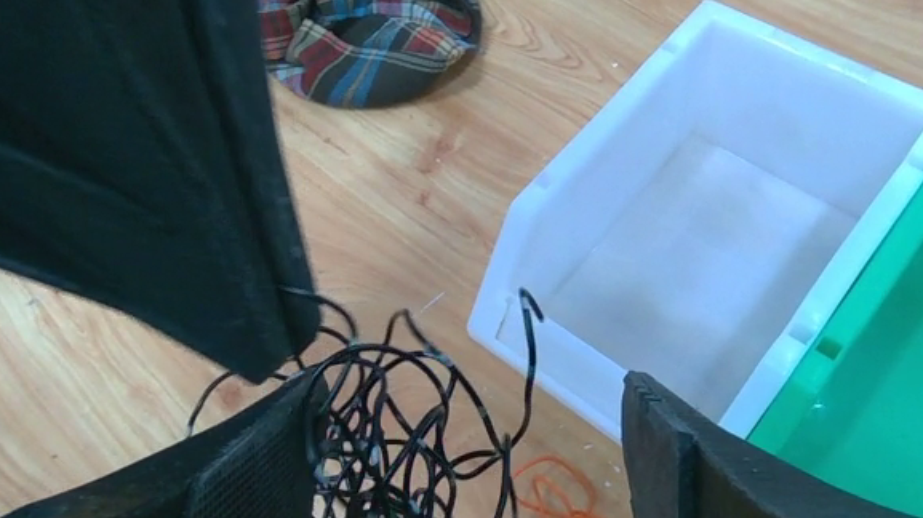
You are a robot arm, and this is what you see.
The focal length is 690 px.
Which direction of camera yaw, right or left, would take the white plastic bin near (x=696, y=227) farther from the middle of the image?
Left.
The white plastic bin near (x=696, y=227) gets reached by a sideways scan starting at the image centre if the scan goes which way, left or right?
Right.
